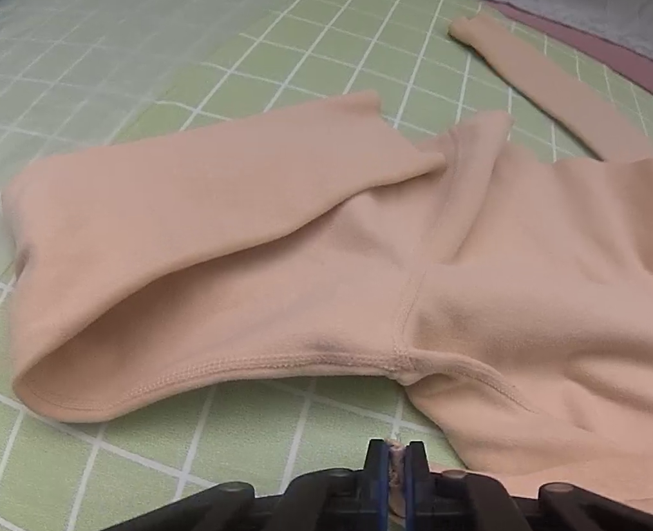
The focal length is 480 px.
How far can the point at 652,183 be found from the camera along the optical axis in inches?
10.48

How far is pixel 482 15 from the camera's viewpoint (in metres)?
0.42

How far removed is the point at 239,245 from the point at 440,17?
1.100ft

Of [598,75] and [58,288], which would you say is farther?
[598,75]

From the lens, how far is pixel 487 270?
0.20 meters

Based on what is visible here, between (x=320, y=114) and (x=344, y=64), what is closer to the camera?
(x=320, y=114)

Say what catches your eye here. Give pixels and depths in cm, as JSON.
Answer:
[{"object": "green grid mat", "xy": [243, 75], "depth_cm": 29.6}]

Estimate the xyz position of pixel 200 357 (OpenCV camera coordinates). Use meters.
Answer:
(-0.046, 0.032, 0.167)

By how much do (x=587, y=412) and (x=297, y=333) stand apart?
146 millimetres

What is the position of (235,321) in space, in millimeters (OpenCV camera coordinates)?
(-36, 21, 185)

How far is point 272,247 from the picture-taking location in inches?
8.10

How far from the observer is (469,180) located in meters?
0.25

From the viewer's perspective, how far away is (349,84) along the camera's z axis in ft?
1.01

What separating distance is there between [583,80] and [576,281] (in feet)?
0.97

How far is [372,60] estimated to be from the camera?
33.1 cm

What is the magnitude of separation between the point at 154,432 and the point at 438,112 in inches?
10.15

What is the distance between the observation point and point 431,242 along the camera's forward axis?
23.3cm
